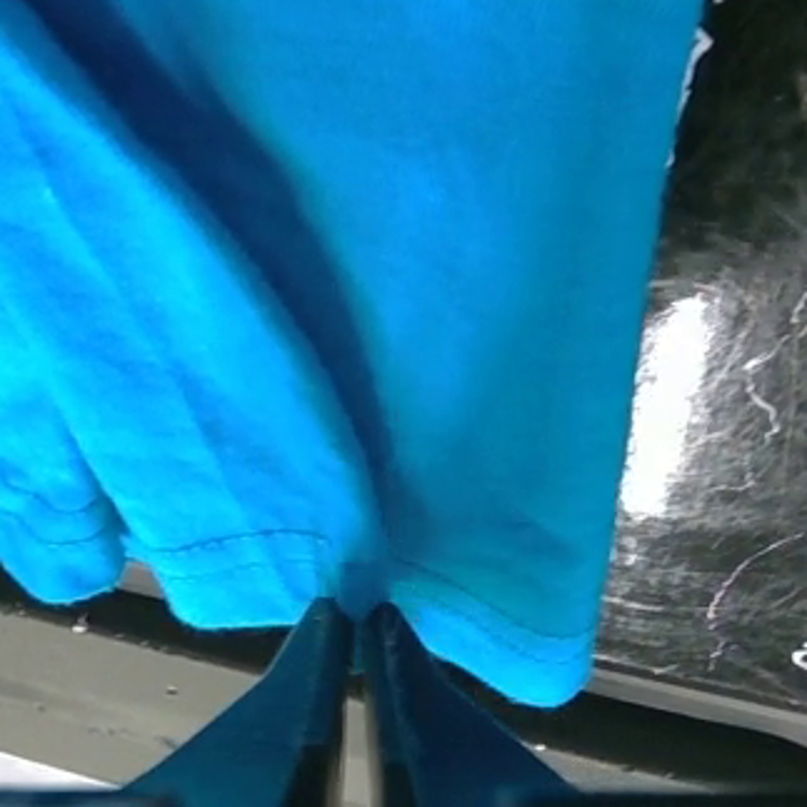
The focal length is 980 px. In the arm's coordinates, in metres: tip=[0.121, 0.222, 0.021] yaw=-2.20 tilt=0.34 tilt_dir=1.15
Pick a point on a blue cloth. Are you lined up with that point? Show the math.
Blue cloth: at (73, 231)
Going straight down, the gripper lands at: (380, 550)
Error right in the image ≈ -0.033 m
Error up in the image ≈ 0.062 m
Image right, in the arm's axes = (cos(yaw), sin(yaw)) = (cos(-2.20), sin(-2.20)) = (-0.589, -0.808)
Image up, in the arm's axes = (-sin(yaw), cos(yaw)) = (0.808, -0.589)
Move = error right × image right + error up × image up = -0.033 × (-0.589, -0.808) + 0.062 × (0.808, -0.589) = (0.070, -0.010) m
Goal = tip + move = (0.121, 0.222) + (0.070, -0.010) = (0.191, 0.212) m
Distance to move = √(0.070² + (-0.010)²) = 0.071 m
Lined up (within 0.02 m)? 0.071 ≥ 0.02, so no
